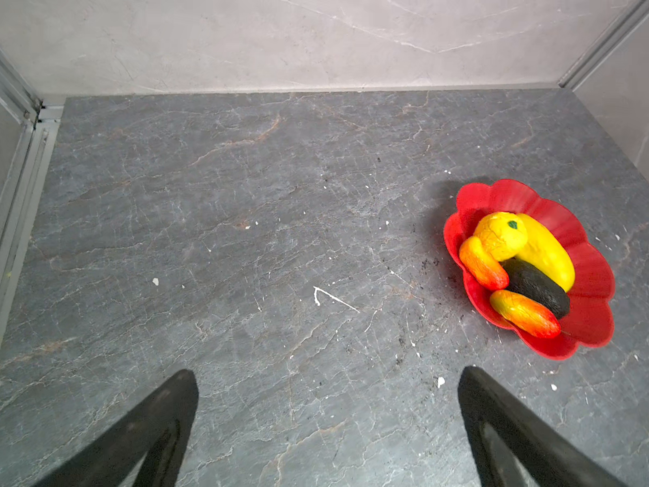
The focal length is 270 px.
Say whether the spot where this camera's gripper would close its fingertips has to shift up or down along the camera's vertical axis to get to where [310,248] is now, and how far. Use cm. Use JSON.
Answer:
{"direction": "up", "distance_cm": 4.1}

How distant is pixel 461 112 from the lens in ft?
1.91

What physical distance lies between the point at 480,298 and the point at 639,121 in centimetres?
64.8

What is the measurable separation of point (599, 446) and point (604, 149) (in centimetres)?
58.5

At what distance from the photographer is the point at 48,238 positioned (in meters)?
0.36

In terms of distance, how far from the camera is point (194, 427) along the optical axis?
0.30m

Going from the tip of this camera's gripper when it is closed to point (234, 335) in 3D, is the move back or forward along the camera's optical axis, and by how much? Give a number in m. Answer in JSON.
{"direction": "forward", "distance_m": 0.242}

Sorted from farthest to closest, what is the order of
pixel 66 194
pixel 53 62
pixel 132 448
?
pixel 53 62 > pixel 66 194 > pixel 132 448

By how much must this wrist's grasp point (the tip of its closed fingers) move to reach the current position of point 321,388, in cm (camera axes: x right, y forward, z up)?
(-0.4, 23.1, -11.1)

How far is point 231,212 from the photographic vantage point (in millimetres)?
405

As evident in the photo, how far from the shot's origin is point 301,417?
0.31 m

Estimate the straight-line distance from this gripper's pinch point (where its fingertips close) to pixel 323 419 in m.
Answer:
0.26

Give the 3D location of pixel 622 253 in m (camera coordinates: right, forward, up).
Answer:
(0.531, 0.476, -0.017)

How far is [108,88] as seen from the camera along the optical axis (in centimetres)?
46.6

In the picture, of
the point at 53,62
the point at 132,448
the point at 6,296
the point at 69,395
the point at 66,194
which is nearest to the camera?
the point at 132,448

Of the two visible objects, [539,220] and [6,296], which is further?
[539,220]

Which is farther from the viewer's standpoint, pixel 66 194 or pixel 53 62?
pixel 53 62

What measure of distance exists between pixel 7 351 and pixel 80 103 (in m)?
0.37

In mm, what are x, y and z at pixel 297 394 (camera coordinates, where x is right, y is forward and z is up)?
(-30, 322, -162)

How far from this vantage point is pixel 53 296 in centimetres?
33.1

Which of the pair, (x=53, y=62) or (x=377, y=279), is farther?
(x=53, y=62)

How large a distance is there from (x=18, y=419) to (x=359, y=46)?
0.67 m

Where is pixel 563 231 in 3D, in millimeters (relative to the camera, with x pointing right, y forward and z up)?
(382, 427, 19)

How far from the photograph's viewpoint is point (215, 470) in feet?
0.94

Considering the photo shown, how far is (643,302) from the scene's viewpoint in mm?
438

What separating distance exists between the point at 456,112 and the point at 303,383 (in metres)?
0.58
